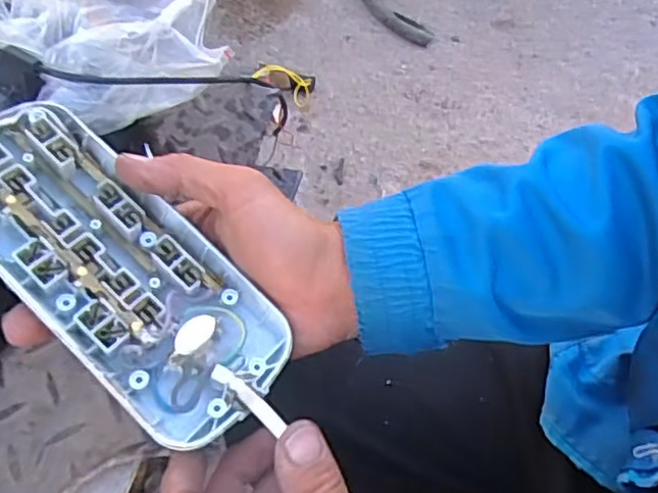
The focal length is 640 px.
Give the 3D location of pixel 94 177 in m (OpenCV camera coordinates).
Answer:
(-0.123, -0.039, 0.354)

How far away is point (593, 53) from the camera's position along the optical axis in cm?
133.9

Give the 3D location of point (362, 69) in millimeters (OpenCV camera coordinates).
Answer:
(75, -394, 1383)

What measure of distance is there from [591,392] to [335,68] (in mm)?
1055

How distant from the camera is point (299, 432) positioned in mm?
292

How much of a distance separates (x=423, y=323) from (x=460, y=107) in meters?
1.05

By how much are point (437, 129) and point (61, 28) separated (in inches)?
37.69

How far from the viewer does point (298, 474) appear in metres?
0.29

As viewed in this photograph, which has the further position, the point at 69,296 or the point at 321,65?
the point at 321,65

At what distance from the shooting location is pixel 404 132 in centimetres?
130.9

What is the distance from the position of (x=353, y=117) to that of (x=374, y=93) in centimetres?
7.9

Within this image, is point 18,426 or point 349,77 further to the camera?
point 349,77

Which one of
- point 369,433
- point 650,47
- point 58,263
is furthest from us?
point 650,47

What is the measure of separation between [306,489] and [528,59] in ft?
4.16

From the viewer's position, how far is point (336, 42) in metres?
1.43

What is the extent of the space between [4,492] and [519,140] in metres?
1.08

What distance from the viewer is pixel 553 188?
0.34 m

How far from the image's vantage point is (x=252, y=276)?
0.33 metres

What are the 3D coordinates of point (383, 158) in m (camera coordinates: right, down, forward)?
(0.112, -0.181, 1.288)

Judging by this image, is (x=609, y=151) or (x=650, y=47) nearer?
(x=609, y=151)

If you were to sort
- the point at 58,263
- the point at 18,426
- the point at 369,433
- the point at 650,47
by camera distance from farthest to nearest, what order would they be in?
1. the point at 650,47
2. the point at 369,433
3. the point at 18,426
4. the point at 58,263

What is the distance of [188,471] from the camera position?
1.025 ft

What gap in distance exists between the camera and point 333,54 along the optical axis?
1.41 m
